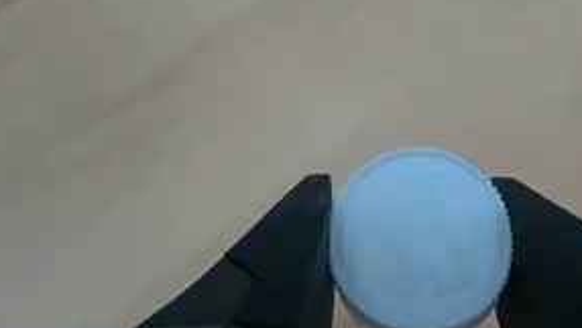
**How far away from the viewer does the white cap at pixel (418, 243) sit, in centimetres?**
Roughly 9.3 centimetres

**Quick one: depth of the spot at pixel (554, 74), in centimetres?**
Roughly 17.8 centimetres

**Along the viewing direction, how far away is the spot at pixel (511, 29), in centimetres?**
Roughly 18.3 centimetres

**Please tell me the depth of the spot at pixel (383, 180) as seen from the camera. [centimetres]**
Roughly 9.7 centimetres

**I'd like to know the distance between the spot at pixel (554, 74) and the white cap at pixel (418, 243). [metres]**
Roughly 0.108 metres

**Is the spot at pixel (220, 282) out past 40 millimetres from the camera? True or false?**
True

